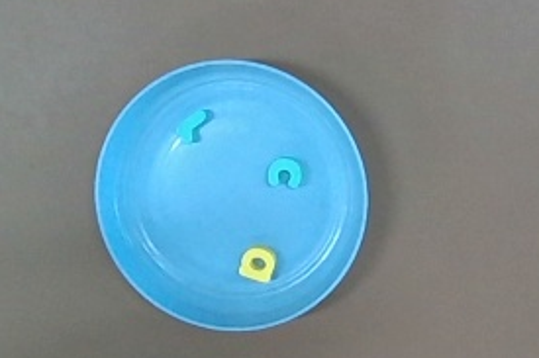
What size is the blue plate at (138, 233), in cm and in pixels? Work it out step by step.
Physical span ~ 19.8 cm
Edges: (95, 196), (369, 196)
Apparent span = 369 - 95 = 274 px
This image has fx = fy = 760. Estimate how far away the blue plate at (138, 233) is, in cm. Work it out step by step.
Distance = focal length * physical span / apparent span = 760 * 19.8 / 274 = 54.9 cm
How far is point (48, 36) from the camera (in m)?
0.56
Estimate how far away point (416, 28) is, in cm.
54.6
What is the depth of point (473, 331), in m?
0.57
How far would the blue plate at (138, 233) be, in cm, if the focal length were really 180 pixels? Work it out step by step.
Distance = focal length * physical span / apparent span = 180 * 19.8 / 274 = 13.0 cm
